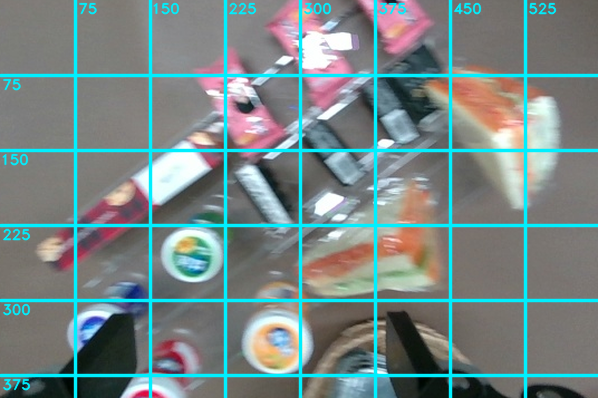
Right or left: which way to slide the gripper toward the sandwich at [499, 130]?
right
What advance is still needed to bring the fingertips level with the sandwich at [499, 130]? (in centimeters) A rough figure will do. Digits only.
17
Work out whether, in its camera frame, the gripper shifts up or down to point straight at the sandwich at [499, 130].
up
